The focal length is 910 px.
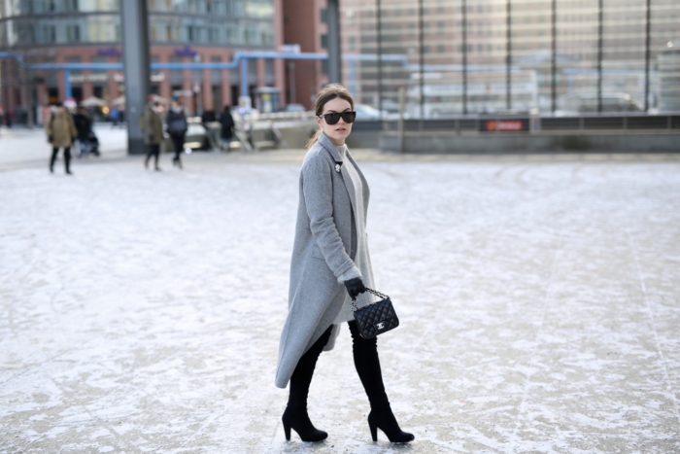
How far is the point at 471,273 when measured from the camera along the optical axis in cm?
877

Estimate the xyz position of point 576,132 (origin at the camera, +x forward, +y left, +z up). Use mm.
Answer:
(26406, -6839, 2725)

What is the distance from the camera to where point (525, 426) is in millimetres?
4676

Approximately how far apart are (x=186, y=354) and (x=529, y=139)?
2149cm

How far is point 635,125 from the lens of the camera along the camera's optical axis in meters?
26.1

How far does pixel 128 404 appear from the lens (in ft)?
16.9

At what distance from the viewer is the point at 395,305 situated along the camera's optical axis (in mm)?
7484

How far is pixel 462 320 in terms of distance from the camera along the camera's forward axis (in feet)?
22.9

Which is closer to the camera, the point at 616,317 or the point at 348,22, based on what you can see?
the point at 616,317

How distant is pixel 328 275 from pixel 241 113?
26.7 metres

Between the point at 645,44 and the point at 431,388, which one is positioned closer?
the point at 431,388

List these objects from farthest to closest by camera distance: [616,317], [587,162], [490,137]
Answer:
[490,137] > [587,162] > [616,317]

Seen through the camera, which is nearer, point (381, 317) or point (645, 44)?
point (381, 317)

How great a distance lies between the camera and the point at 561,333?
6.51m

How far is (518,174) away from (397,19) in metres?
13.5

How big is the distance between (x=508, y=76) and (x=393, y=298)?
22.5 metres

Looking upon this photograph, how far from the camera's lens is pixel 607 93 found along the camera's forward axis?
27469mm

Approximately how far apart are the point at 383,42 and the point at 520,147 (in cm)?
744

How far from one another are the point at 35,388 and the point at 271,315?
7.11ft

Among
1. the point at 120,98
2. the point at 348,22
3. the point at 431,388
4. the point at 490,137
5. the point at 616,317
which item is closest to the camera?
the point at 431,388

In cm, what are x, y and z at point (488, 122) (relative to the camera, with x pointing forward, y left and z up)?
(2709, -439, 308)

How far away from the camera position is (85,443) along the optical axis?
15.0ft

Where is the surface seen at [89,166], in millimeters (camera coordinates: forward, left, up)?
(23531, 6445, 1552)
